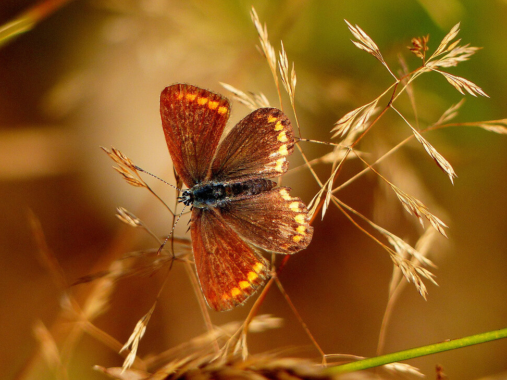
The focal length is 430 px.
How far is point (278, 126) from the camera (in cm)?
5.0
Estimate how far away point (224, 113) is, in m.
0.052
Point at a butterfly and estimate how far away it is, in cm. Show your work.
Location: (232, 191)
Edge pixels: (206, 89), (255, 290)
Apparent size = √((255 − 206)² + (290 − 89)²) = 207 px
Physical size ≈ 2.5 cm
Depth = focal length × physical size ÷ apparent size = 430 × 2.5 ÷ 207 = 5.2 cm
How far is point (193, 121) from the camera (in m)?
0.053
